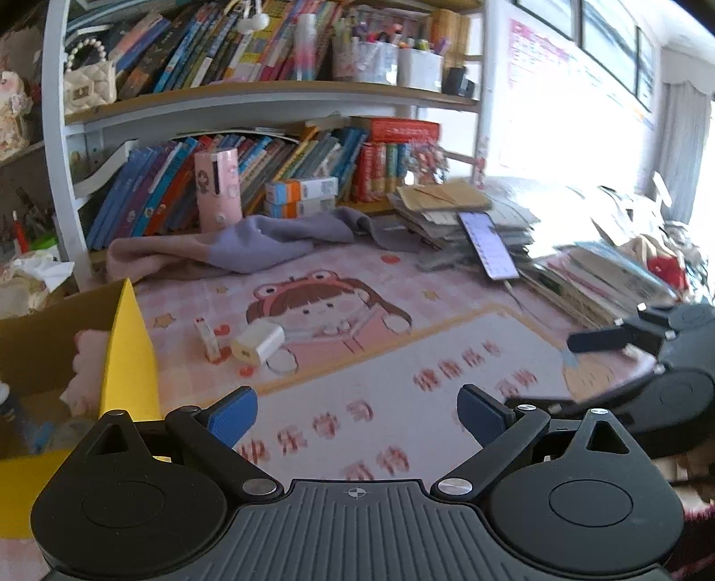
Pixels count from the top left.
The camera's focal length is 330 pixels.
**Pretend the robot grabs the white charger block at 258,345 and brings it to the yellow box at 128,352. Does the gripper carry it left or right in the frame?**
left

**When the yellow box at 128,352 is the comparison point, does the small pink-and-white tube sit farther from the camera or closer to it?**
farther

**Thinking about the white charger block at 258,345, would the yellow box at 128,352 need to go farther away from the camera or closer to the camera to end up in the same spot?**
farther

